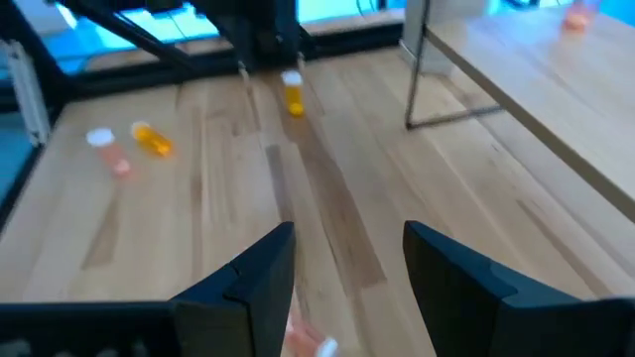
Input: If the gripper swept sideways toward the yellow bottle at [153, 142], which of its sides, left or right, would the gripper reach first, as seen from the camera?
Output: right
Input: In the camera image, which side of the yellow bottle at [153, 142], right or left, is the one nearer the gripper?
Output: right
